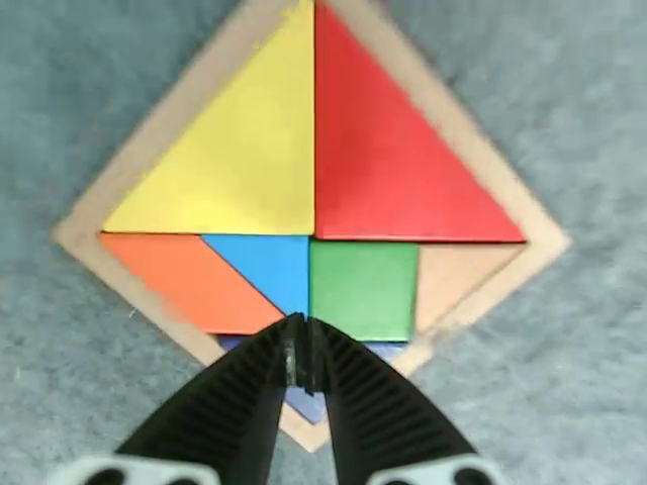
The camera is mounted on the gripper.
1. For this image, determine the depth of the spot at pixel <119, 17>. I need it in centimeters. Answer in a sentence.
It's 13cm away.
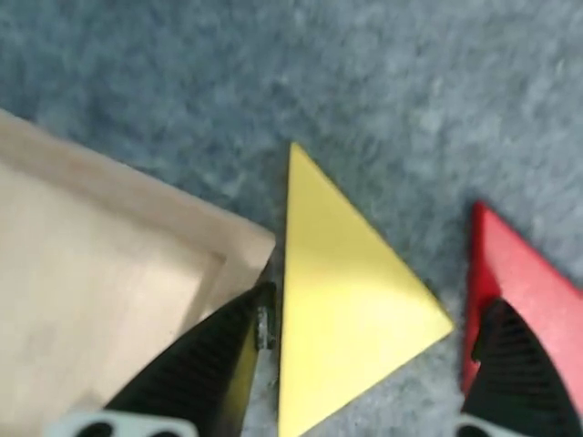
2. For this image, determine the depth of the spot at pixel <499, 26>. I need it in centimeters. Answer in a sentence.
It's 10cm away.
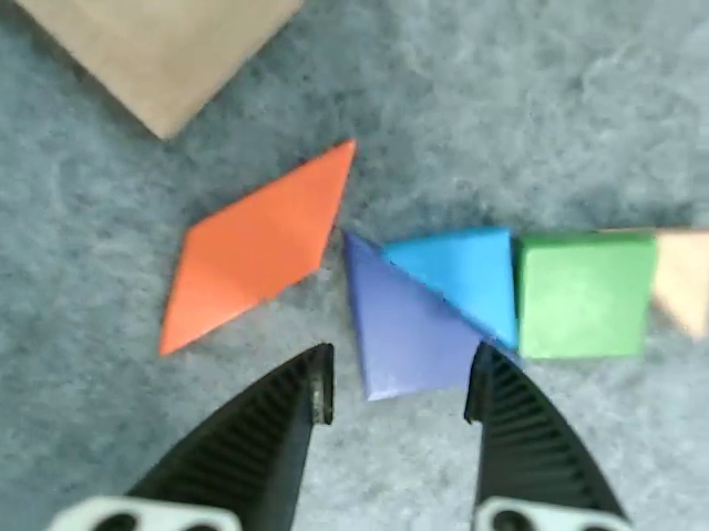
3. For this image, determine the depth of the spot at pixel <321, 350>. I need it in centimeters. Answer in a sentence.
It's 12cm away.
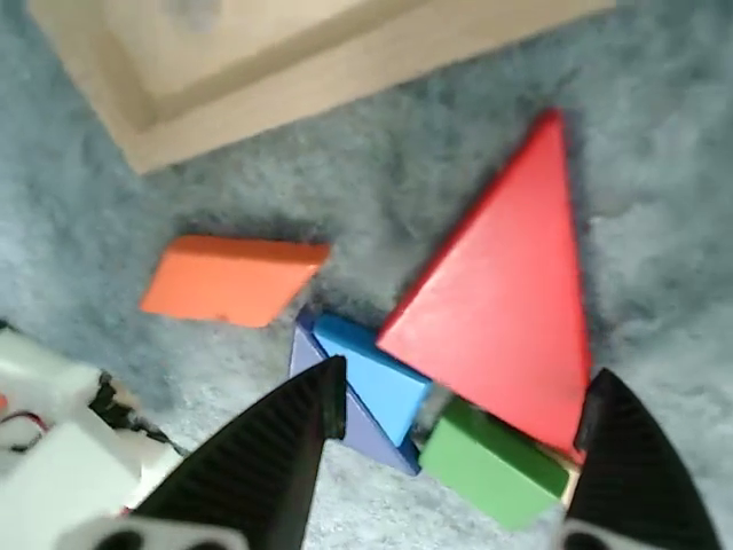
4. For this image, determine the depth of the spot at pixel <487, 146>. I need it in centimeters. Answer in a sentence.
It's 10cm away.
